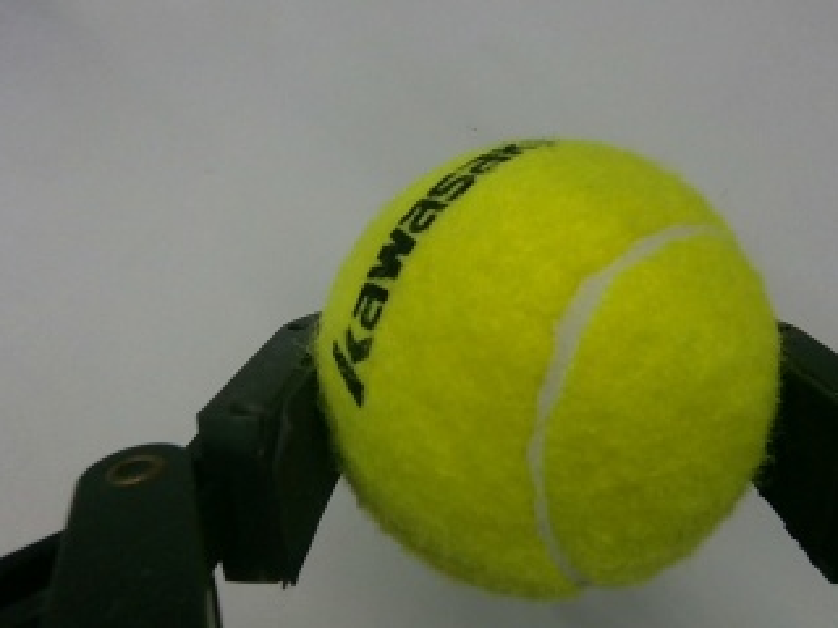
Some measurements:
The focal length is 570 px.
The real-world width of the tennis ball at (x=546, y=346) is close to 59 millimeters.
